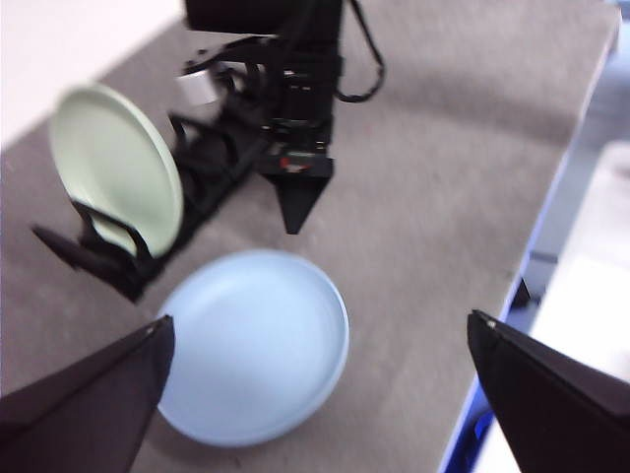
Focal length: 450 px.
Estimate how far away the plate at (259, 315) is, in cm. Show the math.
Real size ≈ 19.6 cm
Edges: (253, 251), (253, 442)
Size in the image = 442 - 251 = 191 px
Depth = focal length * real size / size in the image = 450 * 19.6 / 191 = 46.2 cm
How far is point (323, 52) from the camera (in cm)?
34.3
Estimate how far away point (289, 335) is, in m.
0.457
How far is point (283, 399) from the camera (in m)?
0.418
